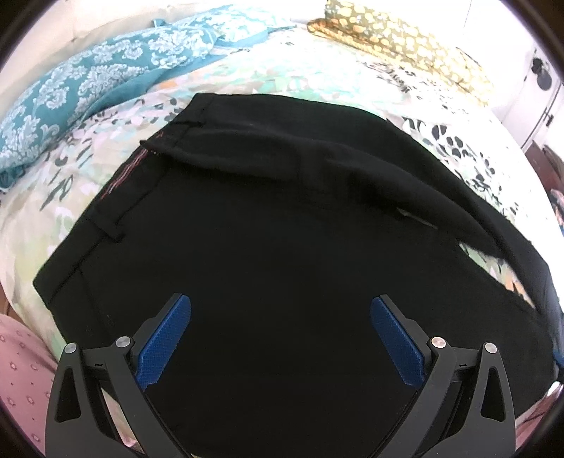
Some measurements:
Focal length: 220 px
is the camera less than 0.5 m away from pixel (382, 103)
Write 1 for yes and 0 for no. 1
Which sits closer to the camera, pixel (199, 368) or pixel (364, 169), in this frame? pixel (199, 368)
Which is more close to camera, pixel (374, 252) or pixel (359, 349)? pixel (359, 349)
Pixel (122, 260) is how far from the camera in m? 0.136
